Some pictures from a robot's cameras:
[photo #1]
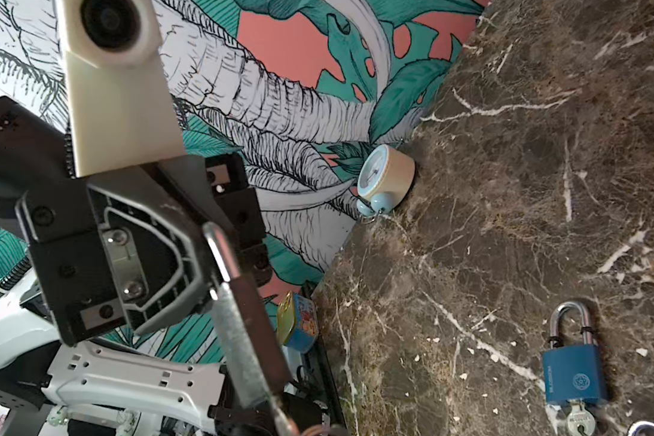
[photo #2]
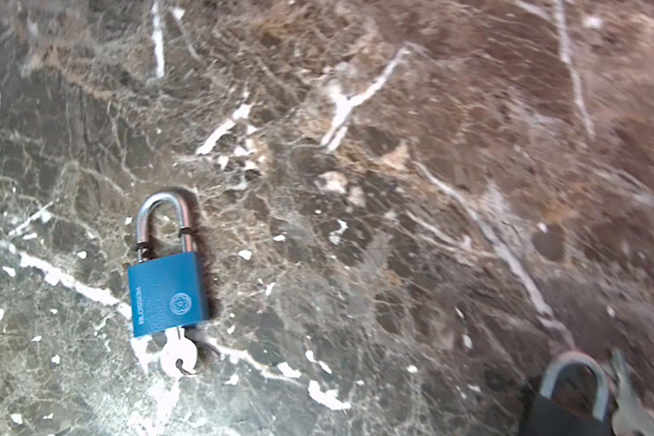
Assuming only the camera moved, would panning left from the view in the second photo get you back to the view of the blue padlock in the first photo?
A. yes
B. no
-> A. yes
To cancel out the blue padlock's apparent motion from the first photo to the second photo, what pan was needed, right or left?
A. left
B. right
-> A. left
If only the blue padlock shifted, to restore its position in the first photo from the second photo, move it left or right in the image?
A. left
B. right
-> B. right
